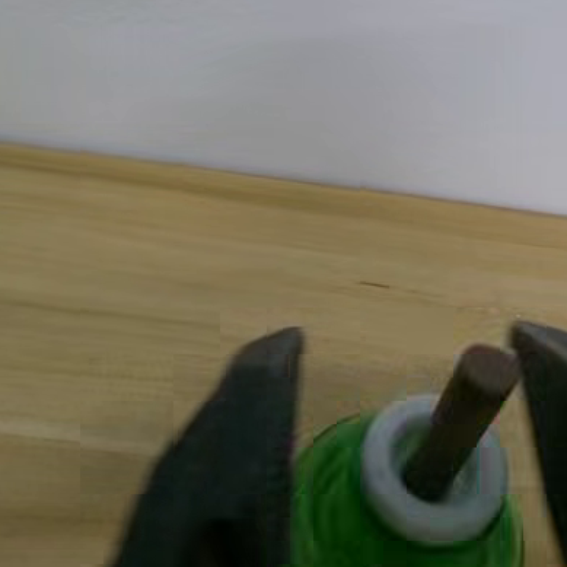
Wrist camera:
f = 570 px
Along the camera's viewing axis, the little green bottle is 8.0 centimetres out.
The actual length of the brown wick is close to 2.4 centimetres.
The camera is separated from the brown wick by 8.4 centimetres.
